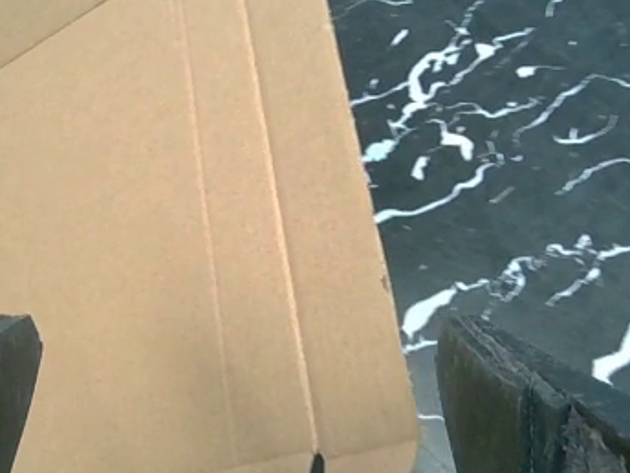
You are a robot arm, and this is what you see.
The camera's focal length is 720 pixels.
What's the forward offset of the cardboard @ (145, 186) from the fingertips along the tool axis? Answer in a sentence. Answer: For the fingertips to be even with the cardboard @ (145, 186), the arm must advance 3.8 in.
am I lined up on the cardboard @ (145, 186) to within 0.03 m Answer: Nope.
